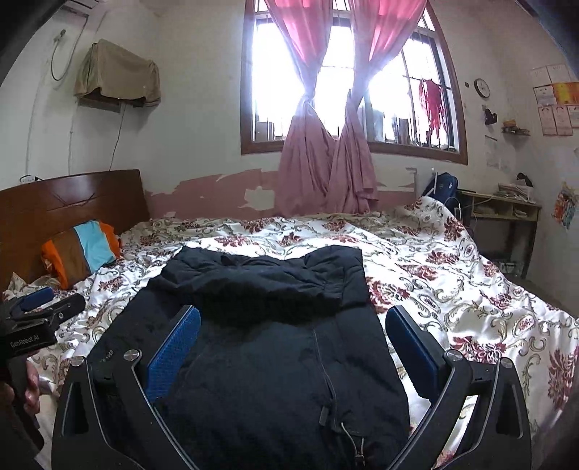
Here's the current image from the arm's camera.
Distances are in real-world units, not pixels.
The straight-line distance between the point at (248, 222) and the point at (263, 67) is 1.21 m.
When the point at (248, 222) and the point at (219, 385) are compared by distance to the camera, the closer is the point at (219, 385).
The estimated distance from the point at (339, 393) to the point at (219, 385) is 0.14 m.
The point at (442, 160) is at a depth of 1.33 m.
